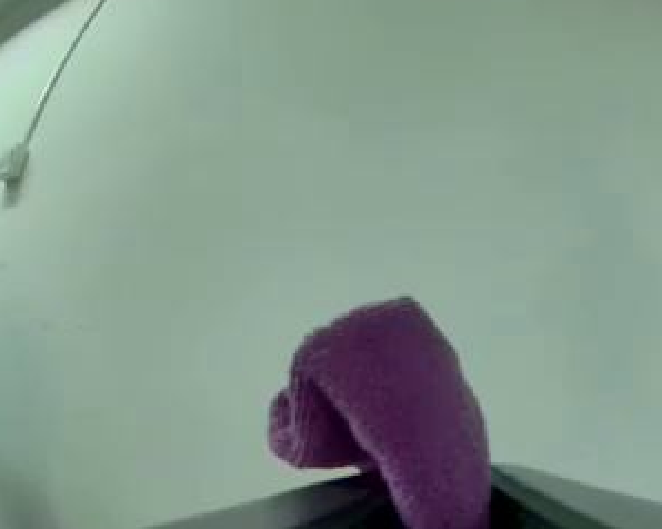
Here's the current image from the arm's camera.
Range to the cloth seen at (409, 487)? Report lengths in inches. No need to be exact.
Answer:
3
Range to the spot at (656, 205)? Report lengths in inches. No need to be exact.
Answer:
15
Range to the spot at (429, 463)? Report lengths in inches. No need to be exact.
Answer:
3
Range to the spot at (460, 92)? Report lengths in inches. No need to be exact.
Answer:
21
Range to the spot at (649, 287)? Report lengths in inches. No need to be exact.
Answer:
14
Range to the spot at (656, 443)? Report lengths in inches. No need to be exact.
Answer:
11
